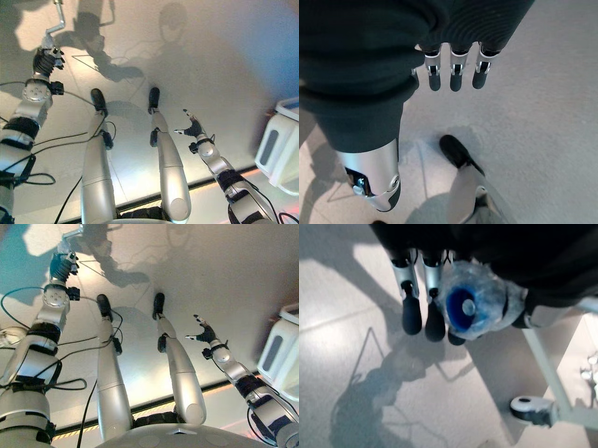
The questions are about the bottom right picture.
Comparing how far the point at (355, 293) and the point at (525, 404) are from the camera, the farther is the point at (525, 404).
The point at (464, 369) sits 0.50 meters from the camera.
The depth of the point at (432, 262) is 0.12 meters.
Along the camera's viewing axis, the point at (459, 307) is 0.14 meters out.
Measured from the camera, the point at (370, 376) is 0.36 meters away.
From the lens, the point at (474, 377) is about 0.52 meters away.
